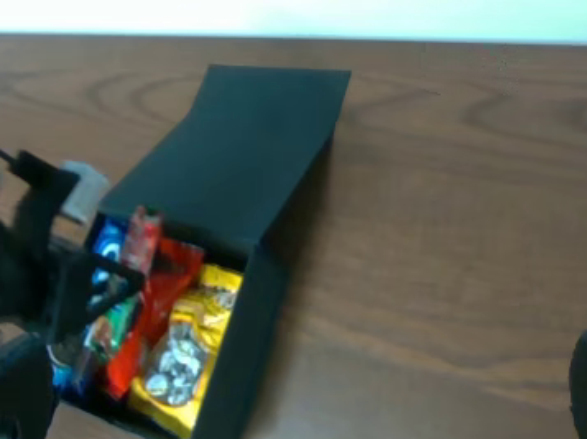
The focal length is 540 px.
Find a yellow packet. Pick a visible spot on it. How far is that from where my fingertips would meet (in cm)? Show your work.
Where the fingertips would meet: pixel (303, 374), depth: about 9.5 cm
Yellow packet: pixel (168, 388), depth: about 47.9 cm
Forward = object depth - fingertip depth = 47.9 - 9.5 = 38.4 cm
Right of the fingertips: about -12.2 cm
Down from the fingertips: about 15.5 cm
Total distance = sqrt(forward^2 + right^2 + down^2) = sqrt(38.4^2 + (-12.2)^2 + 15.5^2) = 43.2 cm
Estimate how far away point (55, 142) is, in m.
0.751
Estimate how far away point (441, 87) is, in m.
0.577
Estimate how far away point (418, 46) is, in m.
0.610
